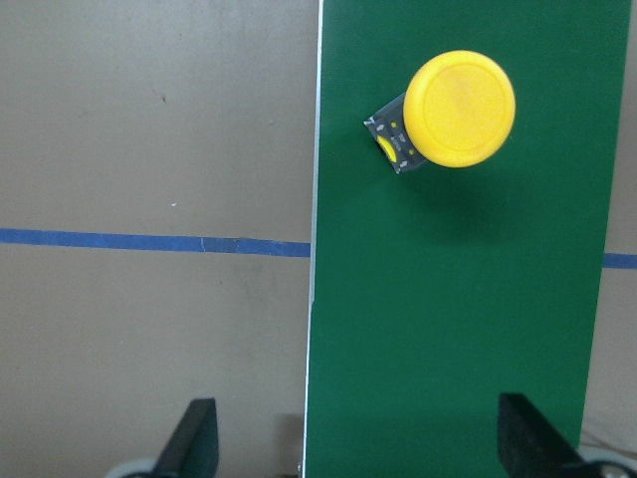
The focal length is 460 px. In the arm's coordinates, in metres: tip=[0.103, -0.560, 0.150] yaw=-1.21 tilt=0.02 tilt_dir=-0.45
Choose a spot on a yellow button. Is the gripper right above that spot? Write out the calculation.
Yellow button: pixel (459, 114)
Spot straight below the gripper: (341, 334)
Gap right in the image ≈ 0.038 m
Gap up in the image ≈ 0.100 m
Image right, in the arm's axes = (cos(yaw), sin(yaw)) = (cos(-1.21), sin(-1.21)) = (0.353, -0.936)
Image up, in the arm's axes = (-sin(yaw), cos(yaw)) = (0.936, 0.353)
Move = gap right × image right + gap up × image up = 0.038 × (0.353, -0.936) + 0.100 × (0.936, 0.353) = (0.107, 0.000) m
Target = tip + move = (0.103, -0.560) + (0.107, 0.000) = (0.210, -0.560) m
Distance to move = √(0.107² + 0.000²) = 0.107 m
Lined up (within 0.02 m)? 0.107 ≥ 0.02, so no
